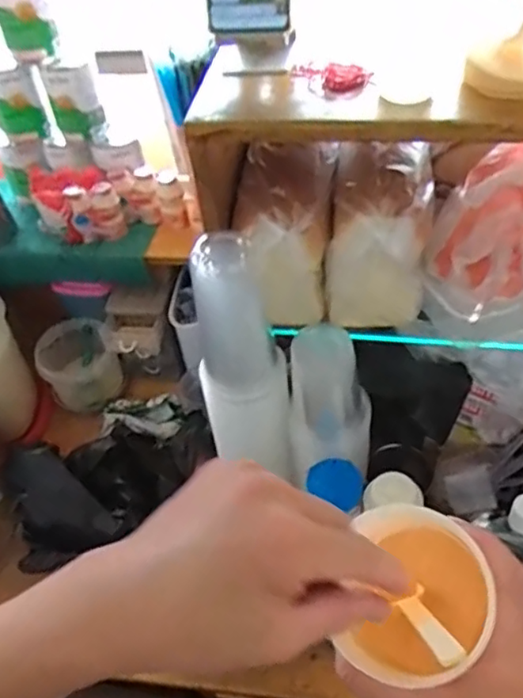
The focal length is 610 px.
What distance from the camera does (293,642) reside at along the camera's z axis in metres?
0.256

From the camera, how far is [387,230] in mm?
564

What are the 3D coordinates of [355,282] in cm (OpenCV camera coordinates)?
(9.5, -6.5, 61.0)

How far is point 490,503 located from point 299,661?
0.279 metres

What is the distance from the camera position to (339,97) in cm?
52.7

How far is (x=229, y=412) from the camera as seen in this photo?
2.063ft

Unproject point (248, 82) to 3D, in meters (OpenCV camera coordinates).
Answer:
(-0.011, -0.256, 0.605)

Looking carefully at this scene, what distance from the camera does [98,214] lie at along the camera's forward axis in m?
0.840

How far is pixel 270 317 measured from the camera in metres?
0.666

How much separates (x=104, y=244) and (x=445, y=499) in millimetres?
574

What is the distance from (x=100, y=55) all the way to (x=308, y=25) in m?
0.377

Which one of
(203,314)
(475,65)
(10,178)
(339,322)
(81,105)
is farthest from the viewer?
(10,178)

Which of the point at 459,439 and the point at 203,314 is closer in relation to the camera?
the point at 203,314

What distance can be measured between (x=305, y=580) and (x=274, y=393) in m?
0.397

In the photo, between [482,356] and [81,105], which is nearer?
[482,356]

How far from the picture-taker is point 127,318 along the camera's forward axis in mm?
906

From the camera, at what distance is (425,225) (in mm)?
575

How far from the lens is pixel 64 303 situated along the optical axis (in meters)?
0.913

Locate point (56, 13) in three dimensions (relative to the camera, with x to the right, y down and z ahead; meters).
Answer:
(-0.248, -0.405, 0.773)

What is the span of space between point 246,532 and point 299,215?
0.396 metres

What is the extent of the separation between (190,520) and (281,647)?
0.067 metres

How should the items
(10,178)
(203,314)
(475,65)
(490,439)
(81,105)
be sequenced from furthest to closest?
(10,178) → (81,105) → (490,439) → (203,314) → (475,65)

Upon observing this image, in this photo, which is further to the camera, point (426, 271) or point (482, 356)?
point (482, 356)
